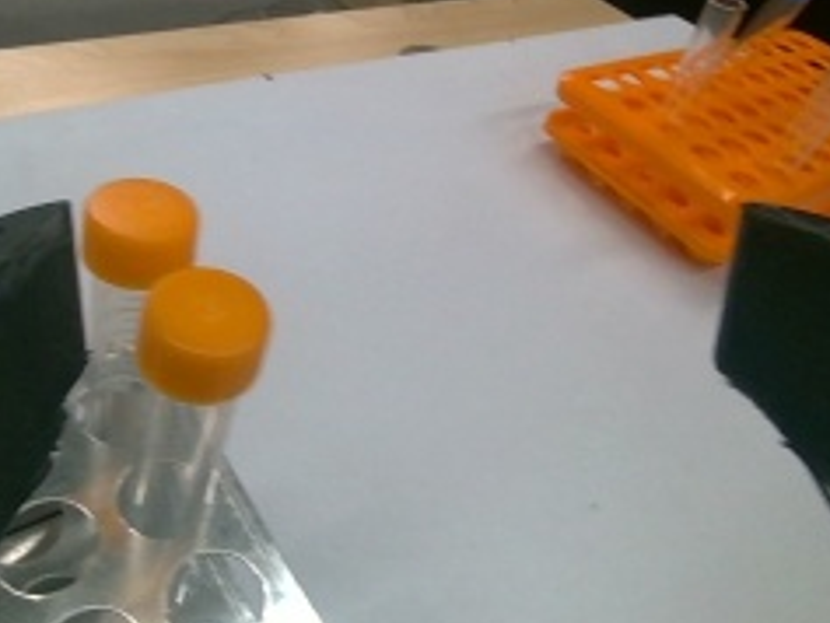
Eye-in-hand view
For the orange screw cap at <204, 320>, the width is 0.7 in.
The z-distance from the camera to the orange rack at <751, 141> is 14.9 in.
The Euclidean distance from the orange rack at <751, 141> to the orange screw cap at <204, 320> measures 14.0 in.
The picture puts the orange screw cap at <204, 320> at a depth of 4.6 in.
